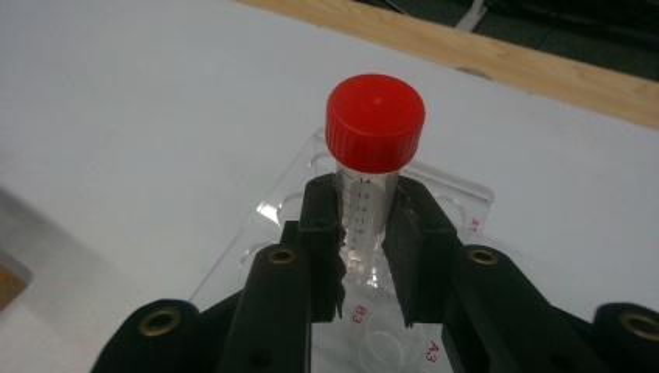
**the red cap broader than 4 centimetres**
No.

